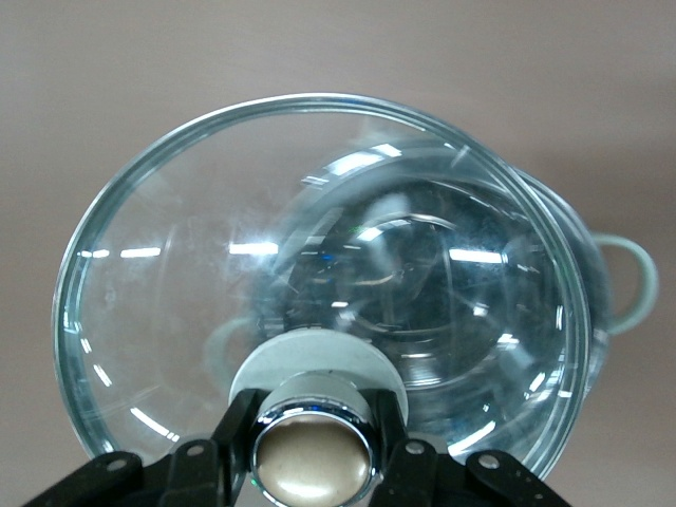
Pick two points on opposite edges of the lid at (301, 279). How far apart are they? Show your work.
Physical size ≈ 24.2 cm
Endpoints: (60, 272), (582, 289)
Size in the image = sqrt((582 - 60)^2 + (289 - 272)^2) = 522 px
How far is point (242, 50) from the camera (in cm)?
34.7
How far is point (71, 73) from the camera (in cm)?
35.9
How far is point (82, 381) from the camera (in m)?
0.20
